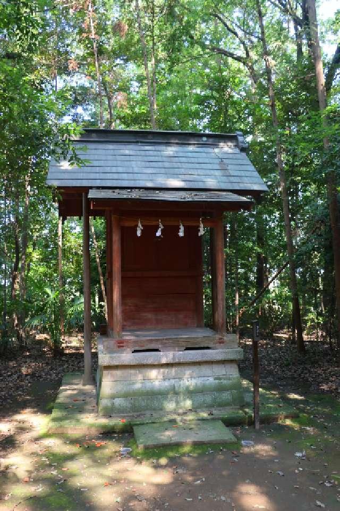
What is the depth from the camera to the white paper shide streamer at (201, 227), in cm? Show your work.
Edge pixels: (201, 217), (201, 236)
Physical span across the line of sight ≈ 30.2 cm
Span in pixels = 236 − 217 = 19 px
Focal length ≈ 420 px
Depth = focal length × physical span ÷ span in pixels = 420 × 30.2 ÷ 19 = 667.6 cm
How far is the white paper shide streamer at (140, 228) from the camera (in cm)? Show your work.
Edge pixels: (140, 219), (137, 236)
Physical span across the line of sight ≈ 26.8 cm
Span in pixels = √((140 − 137)² + (236 − 219)²) = 17 px
Depth = focal length × physical span ÷ span in pixels = 420 × 26.8 ÷ 17 = 662.1 cm
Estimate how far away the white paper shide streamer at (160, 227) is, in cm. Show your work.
Edge pixels: (160, 220), (157, 237)
Physical span across the line of sight ≈ 27.9 cm
Span in pixels = √((160 − 157)² + (237 − 220)²) = 17 px
Depth = focal length × physical span ÷ span in pixels = 420 × 27.9 ÷ 17 = 689.3 cm
